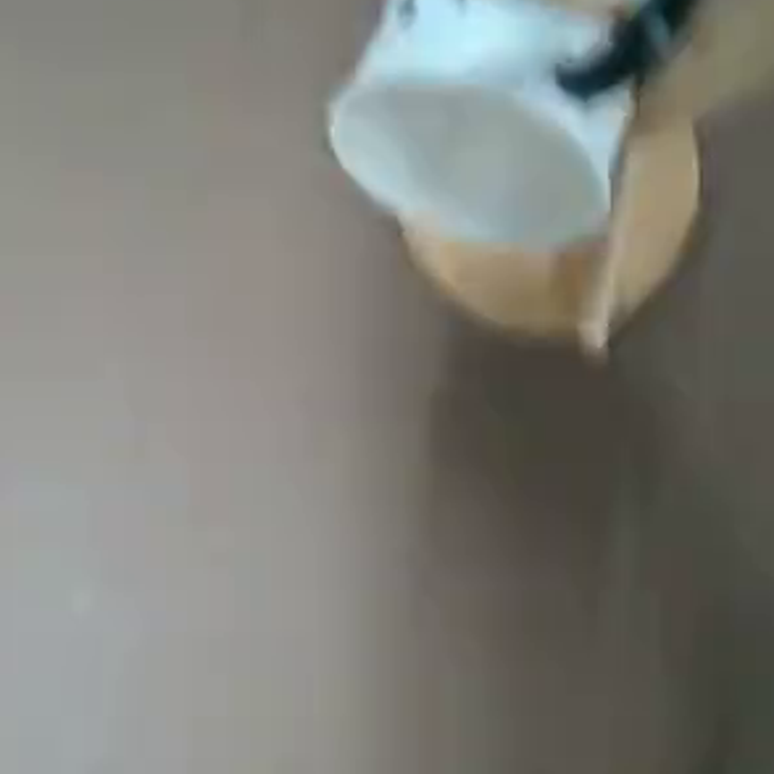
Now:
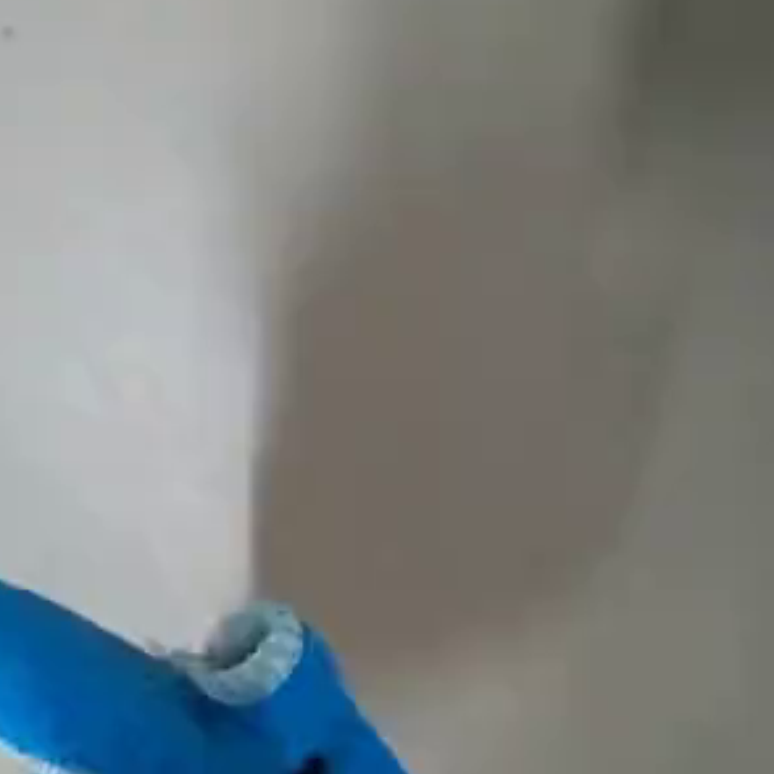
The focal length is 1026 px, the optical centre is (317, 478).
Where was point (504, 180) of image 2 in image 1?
[362, 492]
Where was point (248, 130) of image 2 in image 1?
[244, 470]
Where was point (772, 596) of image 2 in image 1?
[505, 690]
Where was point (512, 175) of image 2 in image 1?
[366, 490]
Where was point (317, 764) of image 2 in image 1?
on the gripper
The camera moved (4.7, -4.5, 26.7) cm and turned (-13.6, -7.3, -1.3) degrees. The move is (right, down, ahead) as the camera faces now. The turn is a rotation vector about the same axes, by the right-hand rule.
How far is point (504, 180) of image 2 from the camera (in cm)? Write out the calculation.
Match in image 1: (362, 492)
Lens distortion: small
With the camera's turn undone = (362, 492) rotated by (13.6, 7.3, 1.3) degrees = (500, 245)
Disparity in y = 245 - 180 = 65 px
Pixels from centre = 245 - 478 = -233 px
Depth = (focal length * move down - pixels from centre * move ahead) / disparity = (1026 * (-4.5) - (-233) * 26.7) / 65 = (-4617 - (-6221.1)) / 65 = 1604.1 / 65 = 24.7 cm
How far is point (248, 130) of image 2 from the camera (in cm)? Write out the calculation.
Match in image 1: (244, 470)
Lens distortion: small
With the camera's turn undone = (244, 470) rotated by (13.6, 7.3, 1.3) degrees = (378, 221)
Disparity in x = 378 - 248 = 130 px
Pixels from centre = 378 - 317 = 61 px
Depth = (focal length * move right - pixels from centre * move ahead) / disparity = (1026 * 4.7 - 61 * 26.7) / 130 = (4822.2 - 1628.7) / 130 = 3193.5 / 130 = 24.6 cm
